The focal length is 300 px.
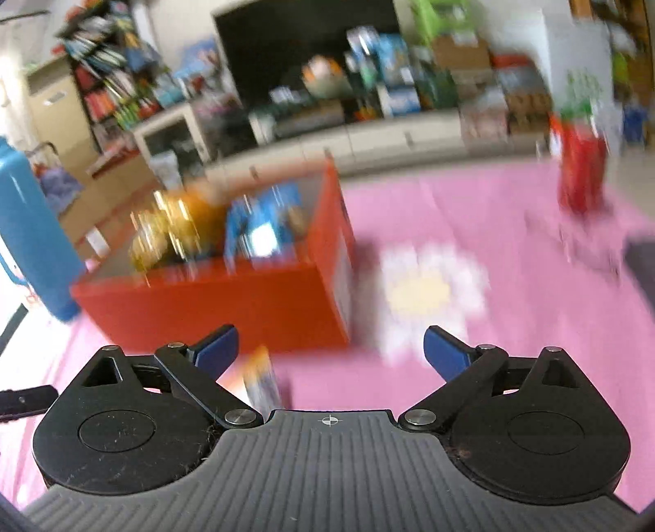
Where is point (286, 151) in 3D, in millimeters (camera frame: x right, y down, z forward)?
(-242, -528, 1471)

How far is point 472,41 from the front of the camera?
1148mm

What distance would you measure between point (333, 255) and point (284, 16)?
5.659ft

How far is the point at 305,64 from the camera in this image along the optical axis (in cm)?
146.9

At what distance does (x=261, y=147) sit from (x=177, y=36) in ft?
4.290

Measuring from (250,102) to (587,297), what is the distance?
1.838 meters

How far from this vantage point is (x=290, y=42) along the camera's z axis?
1394 millimetres

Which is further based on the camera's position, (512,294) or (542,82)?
(542,82)

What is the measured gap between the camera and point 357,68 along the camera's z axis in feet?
4.421

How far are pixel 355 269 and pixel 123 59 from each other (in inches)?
89.45

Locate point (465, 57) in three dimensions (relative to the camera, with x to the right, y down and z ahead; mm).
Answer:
(673, -1014, 1214)

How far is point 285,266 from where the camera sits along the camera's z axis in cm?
18.4

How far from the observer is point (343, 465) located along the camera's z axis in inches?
1.79

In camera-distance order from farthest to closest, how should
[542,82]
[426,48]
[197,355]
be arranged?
[426,48] > [542,82] > [197,355]

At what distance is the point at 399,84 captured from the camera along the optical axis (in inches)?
50.81

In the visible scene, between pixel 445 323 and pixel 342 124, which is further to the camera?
pixel 342 124

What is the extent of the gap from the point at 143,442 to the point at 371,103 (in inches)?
64.28

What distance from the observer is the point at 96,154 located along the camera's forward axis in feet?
5.748

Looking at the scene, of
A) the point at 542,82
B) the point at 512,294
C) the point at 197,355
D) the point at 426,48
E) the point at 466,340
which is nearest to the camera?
the point at 197,355

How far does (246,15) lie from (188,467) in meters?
1.949

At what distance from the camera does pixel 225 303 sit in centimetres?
20.7

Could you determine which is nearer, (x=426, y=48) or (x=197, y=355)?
(x=197, y=355)

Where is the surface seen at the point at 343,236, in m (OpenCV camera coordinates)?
(0.008, -0.018, 0.287)
